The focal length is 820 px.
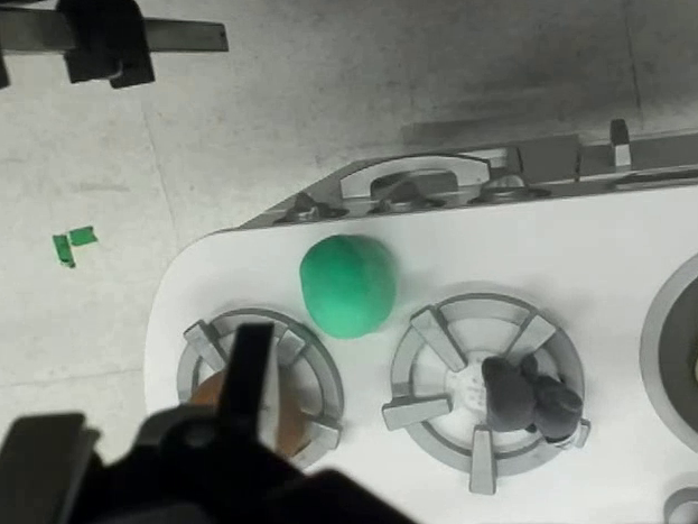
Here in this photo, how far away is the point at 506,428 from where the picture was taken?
0.557 metres

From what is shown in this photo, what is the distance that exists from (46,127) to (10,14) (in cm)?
89.2

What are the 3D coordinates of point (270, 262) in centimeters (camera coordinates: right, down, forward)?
(-5.9, 0.0, 62.2)

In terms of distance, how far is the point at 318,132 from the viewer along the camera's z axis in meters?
1.083

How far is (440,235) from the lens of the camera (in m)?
0.568

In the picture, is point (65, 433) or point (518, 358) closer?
point (65, 433)

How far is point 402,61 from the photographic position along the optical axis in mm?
1026

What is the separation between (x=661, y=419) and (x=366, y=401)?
20.8 centimetres

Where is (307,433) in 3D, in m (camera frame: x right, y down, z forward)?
(-0.032, 0.131, 0.627)

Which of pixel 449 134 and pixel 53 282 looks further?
pixel 53 282

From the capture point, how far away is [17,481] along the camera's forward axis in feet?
0.336

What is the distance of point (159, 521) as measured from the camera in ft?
0.367

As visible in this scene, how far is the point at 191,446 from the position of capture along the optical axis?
11.1cm

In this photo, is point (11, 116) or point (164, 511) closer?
point (164, 511)

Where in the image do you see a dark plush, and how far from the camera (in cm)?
(508,395), 55.2 cm

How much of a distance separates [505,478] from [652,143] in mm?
350

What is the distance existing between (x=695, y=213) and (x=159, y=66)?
804mm

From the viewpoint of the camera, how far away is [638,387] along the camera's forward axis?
551 millimetres
